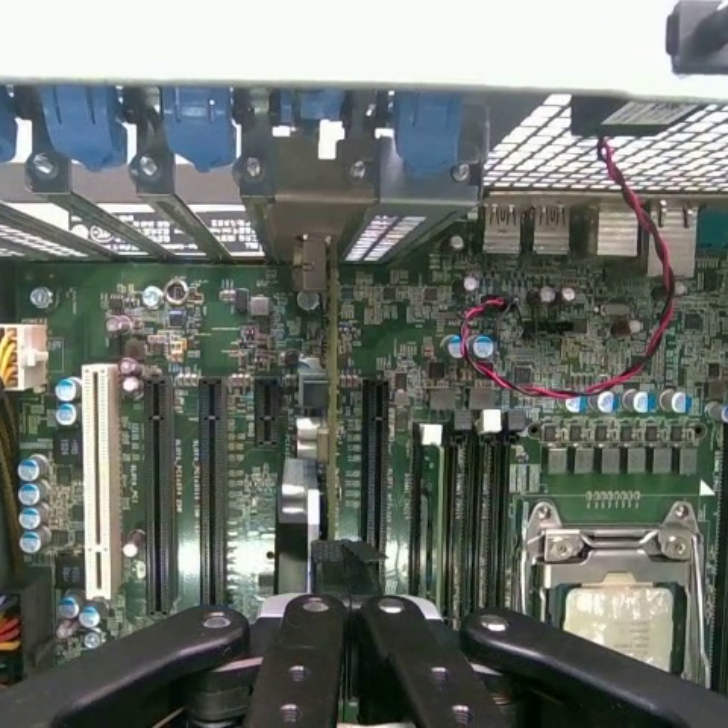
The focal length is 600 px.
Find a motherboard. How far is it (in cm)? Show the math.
Position in the image: (569, 511)
Edge pixels: (23, 449), (722, 449)
Size in the image = 722 − 23 = 699 px
Real size ≈ 27.2 cm
Distance = focal length × real size ÷ size in the image = 600 × 27.2 ÷ 699 = 23.3 cm
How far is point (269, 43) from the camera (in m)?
0.075
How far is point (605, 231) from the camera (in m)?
0.200
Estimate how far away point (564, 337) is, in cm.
22.9
